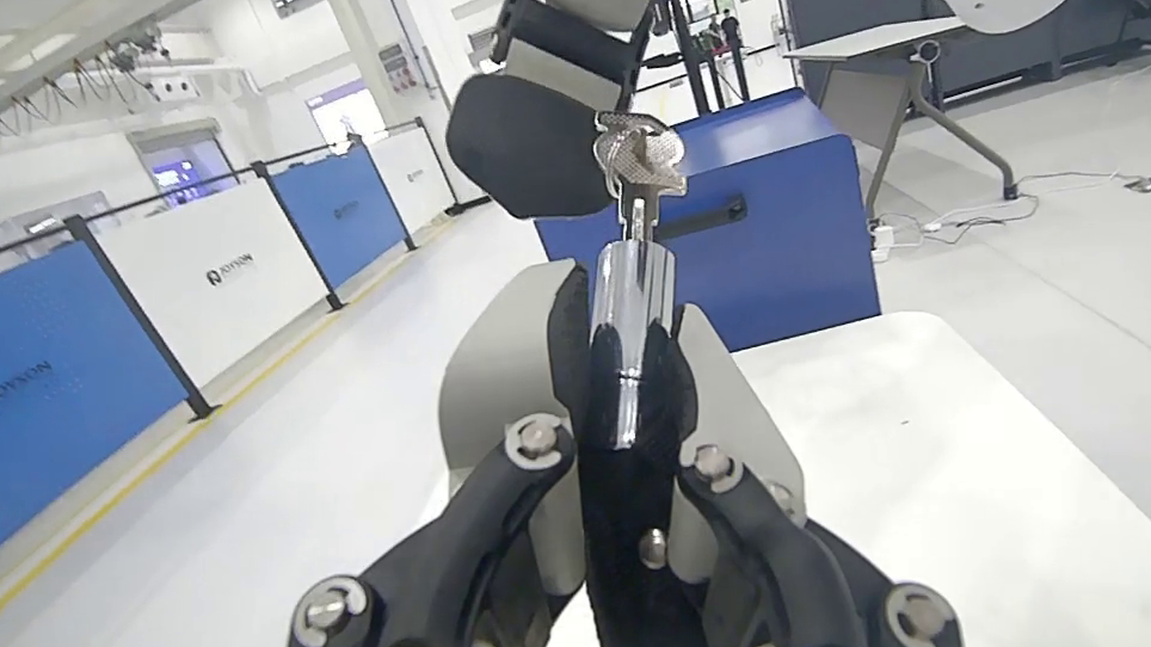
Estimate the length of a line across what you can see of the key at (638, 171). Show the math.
Physical size ≈ 2.0 cm
Edge pixels: (606, 183), (681, 157)
Size in the image = √((681 − 606)² + (183 − 157)²) = 79 px
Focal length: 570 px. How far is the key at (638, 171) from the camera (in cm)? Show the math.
Distance = focal length × physical size / size in the image = 570 × 2.0 / 79 = 14.4 cm
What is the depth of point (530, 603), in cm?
8.6
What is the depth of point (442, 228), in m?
6.07
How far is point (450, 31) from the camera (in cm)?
544.9
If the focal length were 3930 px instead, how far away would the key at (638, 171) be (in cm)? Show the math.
Distance = focal length × physical size / size in the image = 3930 × 2.0 / 79 = 99.5 cm
